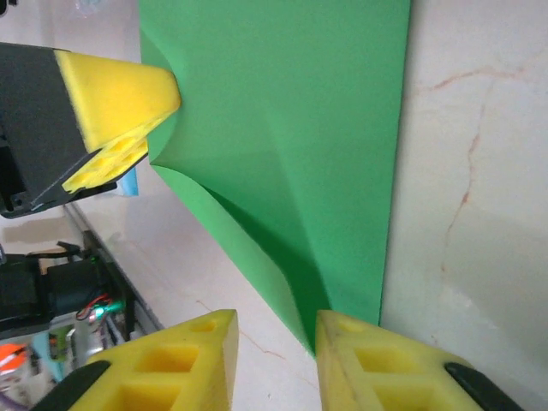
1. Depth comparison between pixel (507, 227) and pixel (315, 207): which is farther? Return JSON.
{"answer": "pixel (315, 207)"}
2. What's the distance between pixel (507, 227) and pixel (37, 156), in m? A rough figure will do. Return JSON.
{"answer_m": 0.15}
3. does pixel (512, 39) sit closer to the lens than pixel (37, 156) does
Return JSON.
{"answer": true}
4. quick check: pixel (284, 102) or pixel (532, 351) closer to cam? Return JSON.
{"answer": "pixel (532, 351)"}
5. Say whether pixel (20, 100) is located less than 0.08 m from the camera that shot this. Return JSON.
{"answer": false}
